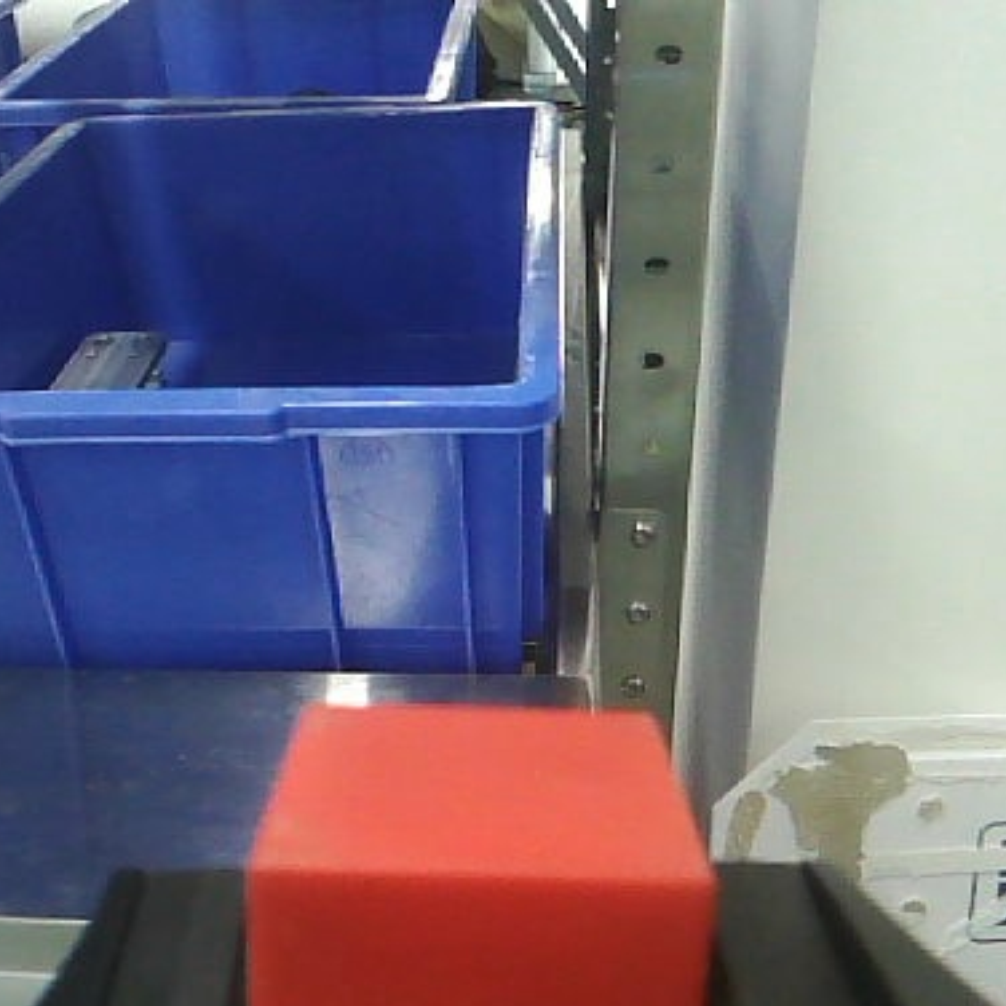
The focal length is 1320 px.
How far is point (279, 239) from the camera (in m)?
0.959
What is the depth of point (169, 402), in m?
0.556
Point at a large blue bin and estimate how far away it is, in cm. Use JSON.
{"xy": [319, 501], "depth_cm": 57.5}
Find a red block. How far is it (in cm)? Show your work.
Location: (485, 889)
Edges: (249, 972), (703, 989)
Size in the image = √((703 - 249)² + (989 - 972)²) = 454 px
Actual size ≈ 3.2 cm
Distance from the camera = focal length · actual size / size in the image = 1320 · 3.2 / 454 = 9.3 cm
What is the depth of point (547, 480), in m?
0.594
